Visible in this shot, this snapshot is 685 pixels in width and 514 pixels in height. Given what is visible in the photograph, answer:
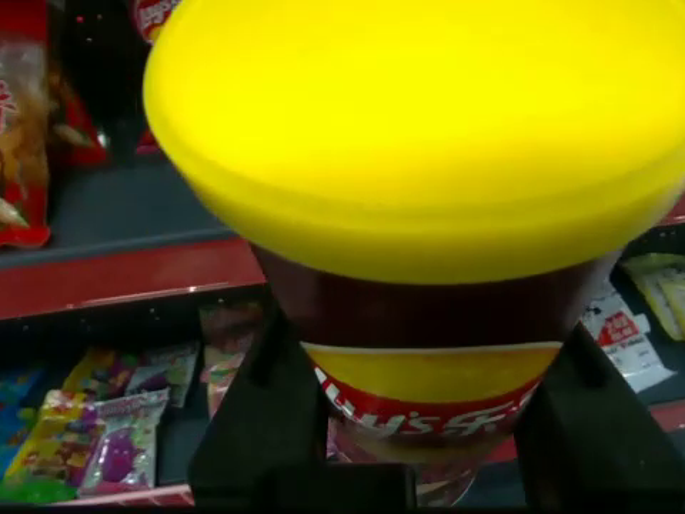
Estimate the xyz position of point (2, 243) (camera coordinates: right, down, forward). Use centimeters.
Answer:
(-28.0, -1.1, 40.4)

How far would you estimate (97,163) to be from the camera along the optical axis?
1.704ft

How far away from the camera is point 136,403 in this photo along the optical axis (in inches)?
28.54

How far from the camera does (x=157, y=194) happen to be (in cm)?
45.0

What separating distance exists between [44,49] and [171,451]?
53.6 centimetres

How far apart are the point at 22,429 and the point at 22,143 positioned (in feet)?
1.81

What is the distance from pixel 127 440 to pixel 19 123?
1.510ft

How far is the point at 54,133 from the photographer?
51.0 cm

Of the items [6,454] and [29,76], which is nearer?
[29,76]

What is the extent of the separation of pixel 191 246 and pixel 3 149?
20.0 cm

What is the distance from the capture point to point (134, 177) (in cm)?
48.2

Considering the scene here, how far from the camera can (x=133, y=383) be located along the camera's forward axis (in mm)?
781

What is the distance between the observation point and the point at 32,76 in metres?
0.47

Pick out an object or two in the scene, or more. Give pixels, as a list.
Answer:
- cylindrical can (435, 331)

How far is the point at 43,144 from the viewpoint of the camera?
1.517ft

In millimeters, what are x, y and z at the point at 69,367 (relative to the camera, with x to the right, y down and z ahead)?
(-478, 196, 847)

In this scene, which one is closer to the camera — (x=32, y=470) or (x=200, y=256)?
(x=200, y=256)

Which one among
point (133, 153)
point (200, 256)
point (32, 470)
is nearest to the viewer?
point (200, 256)
